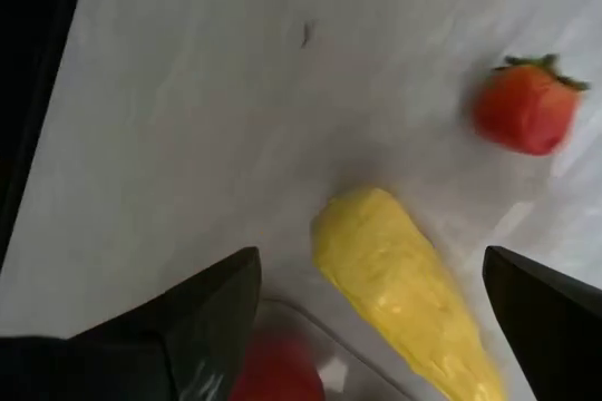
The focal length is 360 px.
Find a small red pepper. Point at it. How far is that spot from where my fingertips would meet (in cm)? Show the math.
Where the fingertips would meet: at (372, 265), depth ≈ 10.9 cm
Small red pepper: at (526, 106), depth ≈ 11.1 cm
Ahead = object depth − fingertip depth = 11.1 − 10.9 = 0.2 cm
Right of the fingertips ≈ 4.8 cm
Down from the fingertips ≈ -4.9 cm
Distance = √(ahead² + right² + down²) = √(0.2² + 4.8² + (-4.9)²) = 6.9 cm
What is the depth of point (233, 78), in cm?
15.3
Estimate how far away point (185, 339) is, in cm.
6.5
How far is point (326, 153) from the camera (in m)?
0.155
